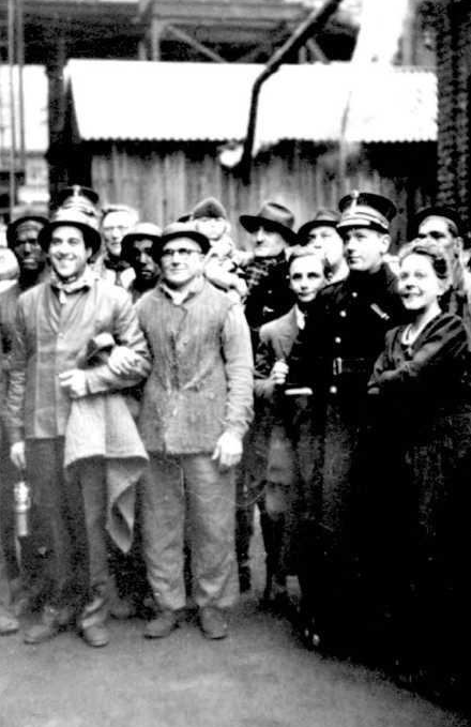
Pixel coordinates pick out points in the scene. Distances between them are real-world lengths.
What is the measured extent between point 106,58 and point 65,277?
699 inches

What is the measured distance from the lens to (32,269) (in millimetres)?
6573

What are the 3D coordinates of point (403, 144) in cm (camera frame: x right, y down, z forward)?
(246, -322, 1540)

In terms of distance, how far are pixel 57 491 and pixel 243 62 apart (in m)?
17.2

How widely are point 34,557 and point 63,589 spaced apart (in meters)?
0.60

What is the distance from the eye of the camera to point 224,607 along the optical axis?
572cm

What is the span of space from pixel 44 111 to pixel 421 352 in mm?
23313

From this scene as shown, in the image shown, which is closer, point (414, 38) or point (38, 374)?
point (38, 374)

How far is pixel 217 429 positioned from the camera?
5.69 metres

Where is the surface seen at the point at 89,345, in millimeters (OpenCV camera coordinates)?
(-782, -97, 5580)

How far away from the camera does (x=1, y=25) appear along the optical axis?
18252 mm

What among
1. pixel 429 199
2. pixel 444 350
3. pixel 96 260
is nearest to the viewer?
pixel 444 350

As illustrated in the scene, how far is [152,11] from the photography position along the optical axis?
1931cm

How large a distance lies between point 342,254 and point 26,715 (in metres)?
3.24

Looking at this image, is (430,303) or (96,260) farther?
(96,260)

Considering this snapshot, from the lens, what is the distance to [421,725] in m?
4.36

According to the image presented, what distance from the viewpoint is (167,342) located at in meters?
5.73

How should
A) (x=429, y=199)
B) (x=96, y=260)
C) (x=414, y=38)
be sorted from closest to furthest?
1. (x=96, y=260)
2. (x=429, y=199)
3. (x=414, y=38)

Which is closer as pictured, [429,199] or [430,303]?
[430,303]

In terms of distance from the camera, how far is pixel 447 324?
4697 millimetres

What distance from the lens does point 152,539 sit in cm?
573

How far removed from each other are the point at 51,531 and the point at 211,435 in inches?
39.9

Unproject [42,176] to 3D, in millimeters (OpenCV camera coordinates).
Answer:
(-7011, -6790, 38027)
